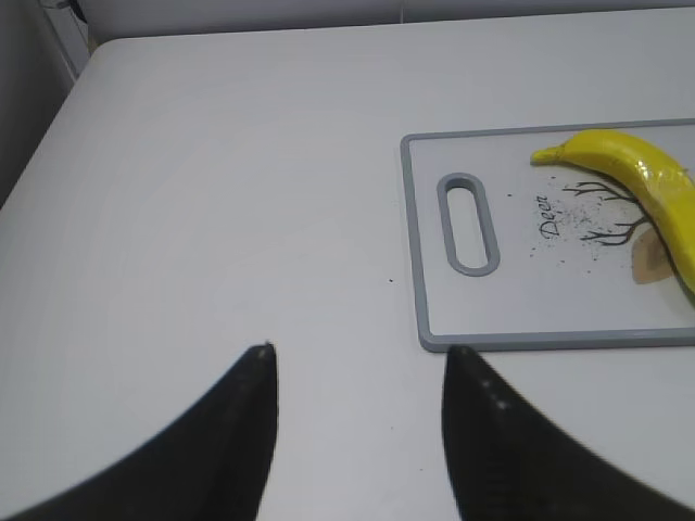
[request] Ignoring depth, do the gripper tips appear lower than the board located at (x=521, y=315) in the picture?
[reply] Yes.
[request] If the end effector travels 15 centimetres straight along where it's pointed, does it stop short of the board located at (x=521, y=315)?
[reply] Yes
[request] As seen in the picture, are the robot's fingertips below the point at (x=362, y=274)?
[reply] Yes.
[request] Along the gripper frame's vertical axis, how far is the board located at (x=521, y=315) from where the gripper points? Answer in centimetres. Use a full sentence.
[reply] The TCP, moving up or down in the end effector's frame to center on the board located at (x=521, y=315), needs to go 10.7 centimetres down.
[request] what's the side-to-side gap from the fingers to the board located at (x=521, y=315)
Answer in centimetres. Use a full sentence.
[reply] The left/right gap between the gripper fingers and the board located at (x=521, y=315) measures 11.8 centimetres right.
